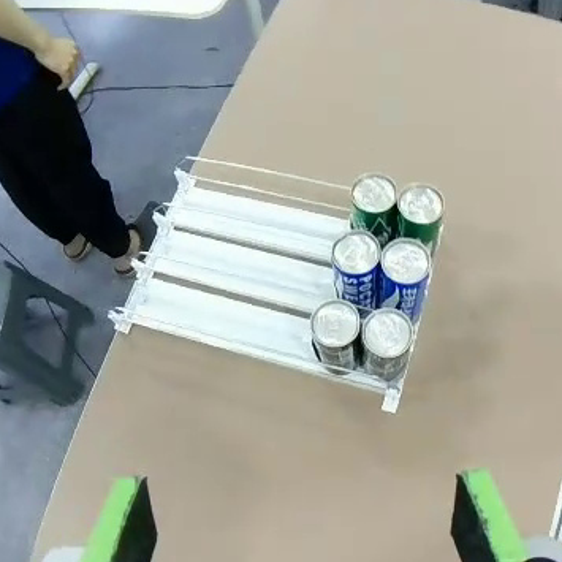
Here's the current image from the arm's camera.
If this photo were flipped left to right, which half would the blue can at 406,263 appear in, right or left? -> left
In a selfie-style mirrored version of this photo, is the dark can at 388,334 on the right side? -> no
